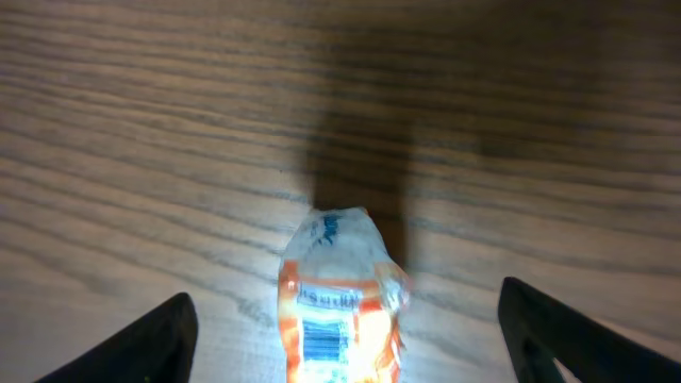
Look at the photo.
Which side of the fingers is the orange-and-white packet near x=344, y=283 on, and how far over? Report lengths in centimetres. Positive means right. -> 0.2
